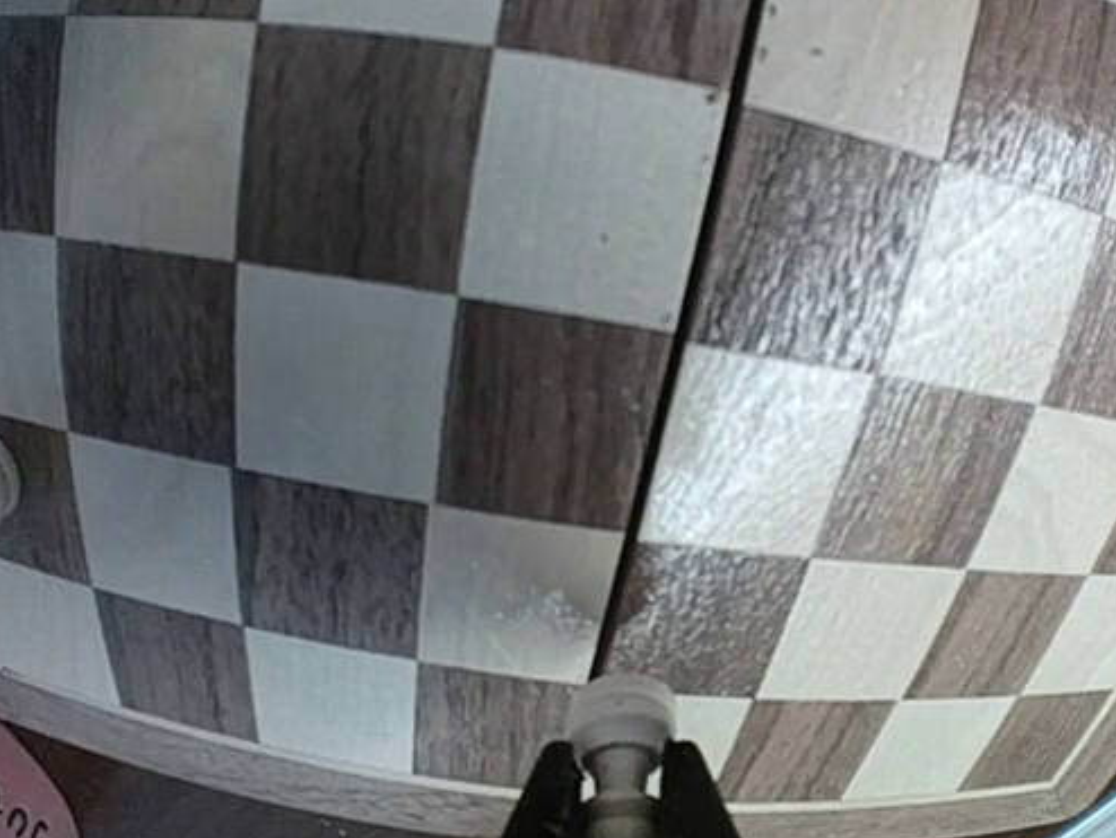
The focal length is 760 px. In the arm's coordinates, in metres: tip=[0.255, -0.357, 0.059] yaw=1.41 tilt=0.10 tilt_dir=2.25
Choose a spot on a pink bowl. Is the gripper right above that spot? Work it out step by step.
Pink bowl: at (7, 812)
Where the gripper would land: (620, 774)
Error right in the picture: about -0.166 m
Error up in the picture: about -0.077 m
Picture right, in the arm's axes = (cos(yaw), sin(yaw)) = (cos(1.41), sin(1.41)) = (0.160, 0.987)
Picture up, in the arm's axes = (-sin(yaw), cos(yaw)) = (-0.987, 0.160)
Move = error right * picture right + error up * picture up = -0.166 * (0.160, 0.987) + (-0.077) * (-0.987, 0.160) = (0.049, -0.176) m
Goal = tip + move = (0.255, -0.357) + (0.049, -0.176) = (0.304, -0.533) m
Length of the move = sqrt(0.049^2 + (-0.176)^2) = 0.183 m
Lined up (within 0.02 m)? 0.183 >= 0.02, so no
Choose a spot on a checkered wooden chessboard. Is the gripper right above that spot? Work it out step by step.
Checkered wooden chessboard: at (349, 127)
Where the gripper would land: (620, 774)
Error right in the picture: about -0.032 m
Error up in the picture: about 0.082 m
Picture right, in the arm's axes = (cos(yaw), sin(yaw)) = (cos(1.41), sin(1.41)) = (0.160, 0.987)
Picture up, in the arm's axes = (-sin(yaw), cos(yaw)) = (-0.987, 0.160)
Move = error right * picture right + error up * picture up = -0.032 * (0.160, 0.987) + 0.082 * (-0.987, 0.160) = (-0.086, -0.018) m
Goal = tip + move = (0.255, -0.357) + (-0.086, -0.018) = (0.169, -0.375) m
Length of the move = sqrt((-0.086)^2 + (-0.018)^2) = 0.088 m
Lined up (within 0.02 m)? 0.088 >= 0.02, so no
